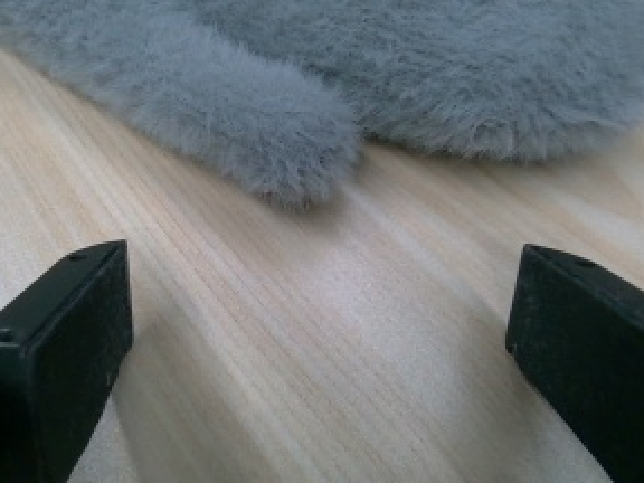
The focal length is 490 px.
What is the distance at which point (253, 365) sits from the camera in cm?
10.0

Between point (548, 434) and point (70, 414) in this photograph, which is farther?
point (548, 434)

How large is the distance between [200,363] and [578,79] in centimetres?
10.3

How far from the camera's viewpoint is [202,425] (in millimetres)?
94

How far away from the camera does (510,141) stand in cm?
11.9

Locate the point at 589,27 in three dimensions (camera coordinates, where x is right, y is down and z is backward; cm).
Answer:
(5.9, -4.7, -11.2)

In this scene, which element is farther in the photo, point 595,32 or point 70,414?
point 595,32

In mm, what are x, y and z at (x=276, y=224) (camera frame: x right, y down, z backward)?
(-11, -4, -116)

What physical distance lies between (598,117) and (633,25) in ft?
0.07

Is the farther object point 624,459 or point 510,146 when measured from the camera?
point 510,146

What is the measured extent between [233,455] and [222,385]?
13 millimetres

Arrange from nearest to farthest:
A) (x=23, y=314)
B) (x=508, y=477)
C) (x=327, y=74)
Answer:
(x=23, y=314) → (x=508, y=477) → (x=327, y=74)

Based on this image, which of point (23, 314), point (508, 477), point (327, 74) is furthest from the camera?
point (327, 74)

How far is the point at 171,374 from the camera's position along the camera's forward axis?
0.10 m

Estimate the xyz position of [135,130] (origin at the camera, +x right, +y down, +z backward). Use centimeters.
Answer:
(-5.0, -3.0, -12.6)

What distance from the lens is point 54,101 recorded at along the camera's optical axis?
0.420 ft

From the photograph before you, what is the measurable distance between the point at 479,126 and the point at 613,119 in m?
0.03

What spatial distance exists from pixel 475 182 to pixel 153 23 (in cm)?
8.9

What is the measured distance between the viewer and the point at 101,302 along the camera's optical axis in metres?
0.07

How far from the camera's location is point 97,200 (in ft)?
0.38

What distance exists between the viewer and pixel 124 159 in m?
0.12

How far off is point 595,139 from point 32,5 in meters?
0.14

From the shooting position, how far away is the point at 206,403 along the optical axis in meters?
0.10
